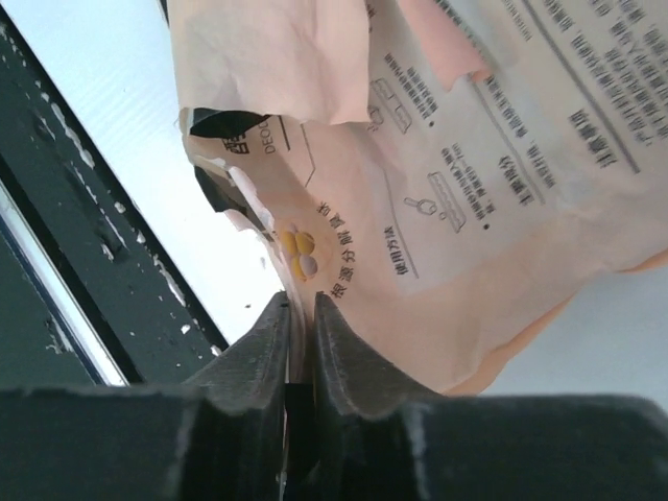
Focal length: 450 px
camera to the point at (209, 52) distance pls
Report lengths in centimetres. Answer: ~13.9 cm.
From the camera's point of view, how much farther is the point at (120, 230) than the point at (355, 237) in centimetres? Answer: ~3.5 cm.
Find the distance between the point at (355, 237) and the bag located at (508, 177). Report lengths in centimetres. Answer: ~5.8 cm.
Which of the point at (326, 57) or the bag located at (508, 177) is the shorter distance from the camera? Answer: The point at (326, 57).
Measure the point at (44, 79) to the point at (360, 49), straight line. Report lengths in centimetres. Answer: ~16.7 cm.
